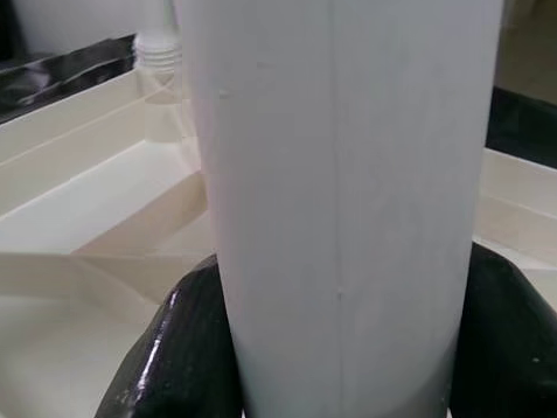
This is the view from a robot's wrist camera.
Along the camera's viewing axis, point 515,280 is 66 mm out.
Seen from the camera, point 410,345 lies at a depth of 61 mm.
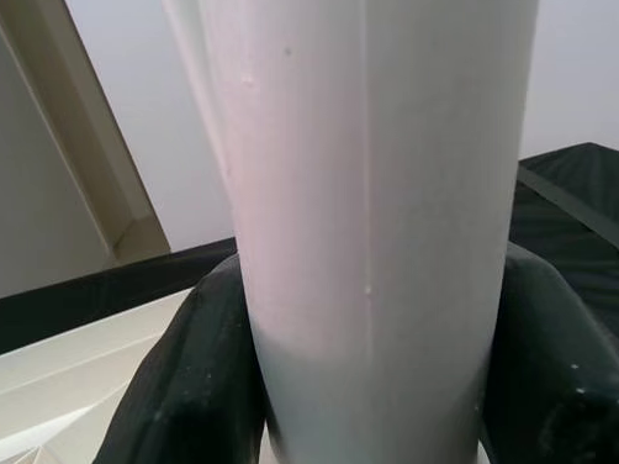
Along the camera's viewing axis, point 527,309 is 63 mm out.
Seen from the camera, point 500,336 lies at a depth of 66 mm.
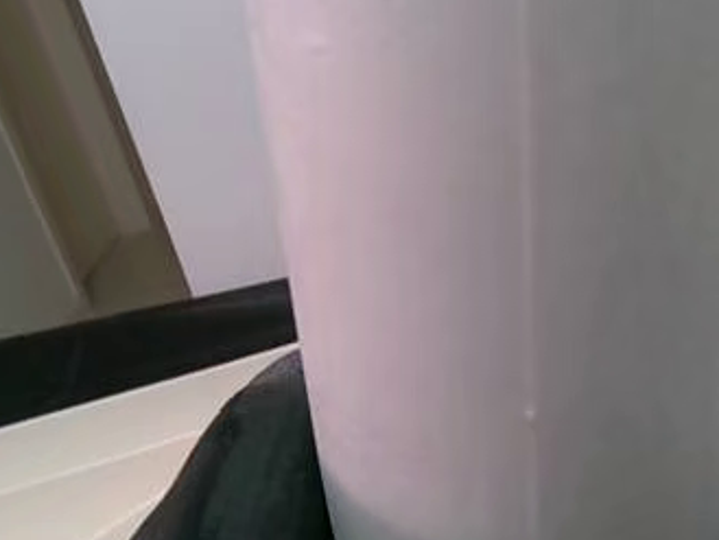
Along the camera's viewing axis, point 619,232 is 52 mm out.
Seen from the camera, point 425,484 lies at a depth of 58 mm.
